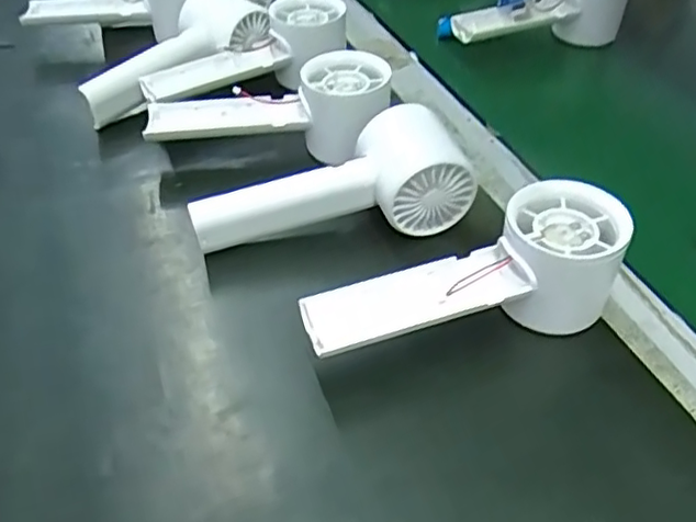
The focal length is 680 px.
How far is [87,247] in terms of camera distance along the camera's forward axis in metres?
0.399

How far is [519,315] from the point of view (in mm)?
332

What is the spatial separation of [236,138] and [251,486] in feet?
0.787

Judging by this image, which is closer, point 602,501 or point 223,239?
point 602,501

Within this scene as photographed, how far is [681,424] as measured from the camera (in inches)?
11.97

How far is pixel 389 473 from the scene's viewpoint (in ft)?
0.959

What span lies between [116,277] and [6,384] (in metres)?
0.078

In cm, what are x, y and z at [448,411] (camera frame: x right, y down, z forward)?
(4.7, 7.1, 31.6)

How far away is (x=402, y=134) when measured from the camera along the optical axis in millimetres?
401

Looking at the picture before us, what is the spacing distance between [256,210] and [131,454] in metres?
0.143

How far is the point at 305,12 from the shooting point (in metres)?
0.512

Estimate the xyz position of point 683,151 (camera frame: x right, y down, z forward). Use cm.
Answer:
(32.4, -10.5, 65.1)

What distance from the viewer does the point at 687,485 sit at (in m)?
0.280

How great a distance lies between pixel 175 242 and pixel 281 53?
0.185 metres

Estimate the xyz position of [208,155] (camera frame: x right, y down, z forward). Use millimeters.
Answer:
(-93, -71, 449)

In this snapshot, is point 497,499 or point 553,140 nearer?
point 497,499

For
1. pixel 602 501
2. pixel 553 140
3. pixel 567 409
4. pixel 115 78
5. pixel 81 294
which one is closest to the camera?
pixel 602 501

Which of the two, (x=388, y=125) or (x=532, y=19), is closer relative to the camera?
(x=388, y=125)

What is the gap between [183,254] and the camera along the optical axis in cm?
38.5

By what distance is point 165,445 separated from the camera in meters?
0.295

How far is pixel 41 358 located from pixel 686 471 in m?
0.304

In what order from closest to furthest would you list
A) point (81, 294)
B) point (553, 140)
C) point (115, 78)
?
point (81, 294) < point (115, 78) < point (553, 140)

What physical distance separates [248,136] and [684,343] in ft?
0.934
